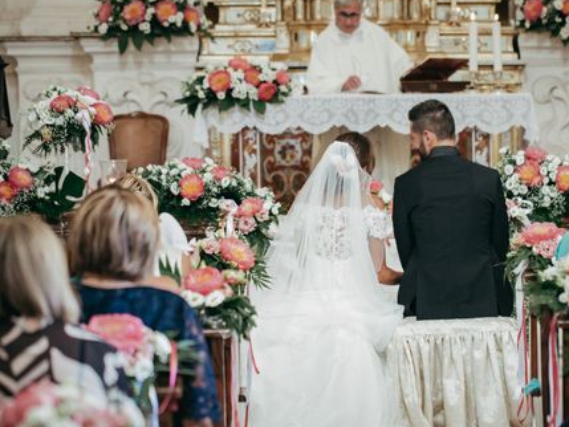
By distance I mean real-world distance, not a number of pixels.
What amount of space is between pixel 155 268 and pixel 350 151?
2.84 meters

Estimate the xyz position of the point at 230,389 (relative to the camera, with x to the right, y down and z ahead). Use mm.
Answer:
(-213, 688, 5811)

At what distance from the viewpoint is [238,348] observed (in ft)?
20.4

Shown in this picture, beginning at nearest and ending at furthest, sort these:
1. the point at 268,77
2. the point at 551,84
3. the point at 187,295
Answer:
the point at 187,295 < the point at 268,77 < the point at 551,84

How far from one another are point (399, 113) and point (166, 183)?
2.59m

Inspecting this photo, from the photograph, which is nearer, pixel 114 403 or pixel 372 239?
pixel 114 403

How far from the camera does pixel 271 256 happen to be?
8891mm

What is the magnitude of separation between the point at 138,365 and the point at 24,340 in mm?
374

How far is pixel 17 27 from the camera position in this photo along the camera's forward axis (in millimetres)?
13376

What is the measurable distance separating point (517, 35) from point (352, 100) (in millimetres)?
2588

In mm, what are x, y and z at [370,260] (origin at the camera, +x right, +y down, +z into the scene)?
(462, 252, 7933)

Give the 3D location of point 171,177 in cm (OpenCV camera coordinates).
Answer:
(-67, -22, 881)

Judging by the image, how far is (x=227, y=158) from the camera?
12.0 metres

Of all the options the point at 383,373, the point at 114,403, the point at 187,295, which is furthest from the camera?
the point at 383,373

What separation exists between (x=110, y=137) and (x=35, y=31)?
145 cm

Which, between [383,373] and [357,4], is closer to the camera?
[383,373]

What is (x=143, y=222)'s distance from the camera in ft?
14.9

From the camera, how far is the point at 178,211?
8889 mm

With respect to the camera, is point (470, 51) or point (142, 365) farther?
point (470, 51)

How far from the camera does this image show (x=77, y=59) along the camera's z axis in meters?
13.2

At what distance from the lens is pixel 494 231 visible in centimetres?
764

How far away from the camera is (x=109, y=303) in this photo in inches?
179

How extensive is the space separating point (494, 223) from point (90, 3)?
669 cm
